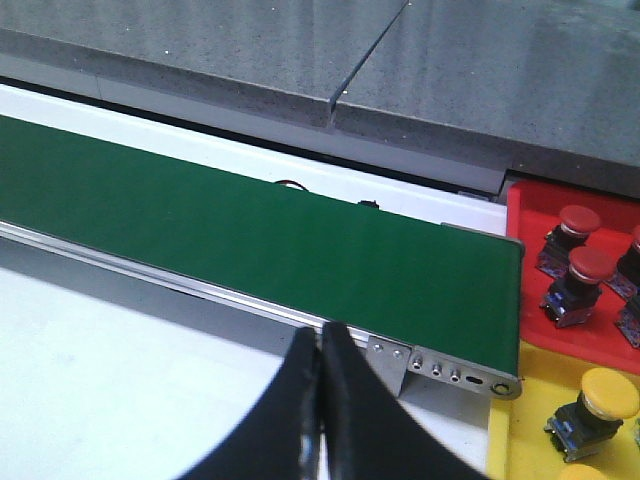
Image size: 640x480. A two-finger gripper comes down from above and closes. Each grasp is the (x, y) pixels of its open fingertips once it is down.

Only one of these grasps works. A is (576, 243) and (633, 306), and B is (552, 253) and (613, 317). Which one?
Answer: B

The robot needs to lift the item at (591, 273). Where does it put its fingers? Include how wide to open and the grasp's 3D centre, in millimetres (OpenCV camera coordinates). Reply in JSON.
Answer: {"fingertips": [[548, 266], [613, 299]], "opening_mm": 59, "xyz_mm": [242, 50, 457]}

